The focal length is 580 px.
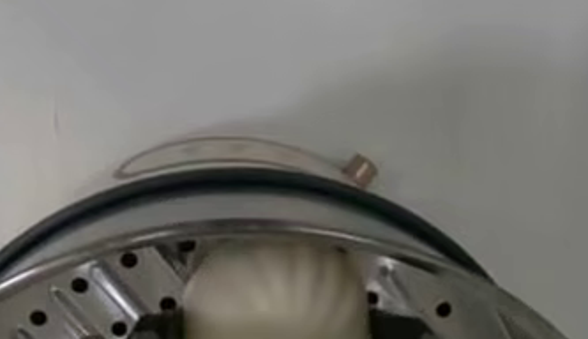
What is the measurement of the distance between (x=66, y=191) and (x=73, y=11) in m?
0.113

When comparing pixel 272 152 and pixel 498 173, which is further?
pixel 498 173

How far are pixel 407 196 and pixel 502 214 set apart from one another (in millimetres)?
72

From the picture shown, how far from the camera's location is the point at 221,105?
37.0cm

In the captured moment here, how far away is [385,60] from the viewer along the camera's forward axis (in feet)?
1.256

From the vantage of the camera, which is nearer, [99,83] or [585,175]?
[99,83]

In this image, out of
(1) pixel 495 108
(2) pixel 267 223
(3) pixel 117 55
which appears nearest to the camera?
(2) pixel 267 223

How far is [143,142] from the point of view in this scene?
366mm

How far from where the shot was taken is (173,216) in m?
0.200

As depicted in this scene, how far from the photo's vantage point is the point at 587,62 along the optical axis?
1.334 ft

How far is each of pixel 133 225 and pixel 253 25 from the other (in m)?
0.201

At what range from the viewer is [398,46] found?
1.256 feet

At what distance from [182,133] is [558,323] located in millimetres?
314

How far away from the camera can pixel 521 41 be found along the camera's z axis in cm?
39.6

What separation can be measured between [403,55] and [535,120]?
10.6 centimetres

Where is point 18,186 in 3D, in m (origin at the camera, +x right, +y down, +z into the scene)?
(-0.177, 0.011, 0.358)

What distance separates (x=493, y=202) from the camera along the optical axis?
41.5cm

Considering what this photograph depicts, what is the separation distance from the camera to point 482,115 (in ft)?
1.318

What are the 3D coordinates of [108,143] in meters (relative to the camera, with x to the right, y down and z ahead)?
(-0.119, -0.016, 0.362)

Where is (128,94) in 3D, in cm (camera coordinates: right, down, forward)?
(-10.5, -4.7, 35.9)

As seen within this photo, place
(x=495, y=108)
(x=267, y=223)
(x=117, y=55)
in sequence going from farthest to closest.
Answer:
(x=495, y=108), (x=117, y=55), (x=267, y=223)

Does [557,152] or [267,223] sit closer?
[267,223]

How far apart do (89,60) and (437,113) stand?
0.228m
